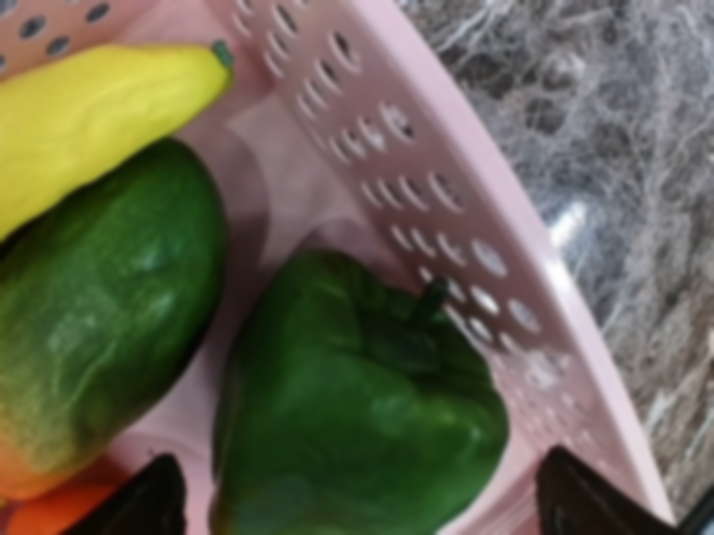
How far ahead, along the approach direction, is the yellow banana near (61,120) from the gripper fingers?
1.1 centimeters
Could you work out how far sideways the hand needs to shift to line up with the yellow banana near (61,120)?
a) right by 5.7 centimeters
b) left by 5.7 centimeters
b) left by 5.7 centimeters
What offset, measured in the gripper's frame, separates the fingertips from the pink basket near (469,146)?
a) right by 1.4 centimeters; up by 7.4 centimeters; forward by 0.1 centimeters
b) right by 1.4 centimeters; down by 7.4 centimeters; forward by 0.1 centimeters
a) right by 1.4 centimeters; up by 7.4 centimeters; forward by 0.1 centimeters
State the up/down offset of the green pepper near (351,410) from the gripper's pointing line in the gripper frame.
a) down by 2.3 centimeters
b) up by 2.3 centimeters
b) up by 2.3 centimeters
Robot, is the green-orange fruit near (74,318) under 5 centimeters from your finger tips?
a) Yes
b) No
b) No
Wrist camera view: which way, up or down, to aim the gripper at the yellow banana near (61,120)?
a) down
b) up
b) up
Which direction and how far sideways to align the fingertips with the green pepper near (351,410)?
left by 0.3 centimeters
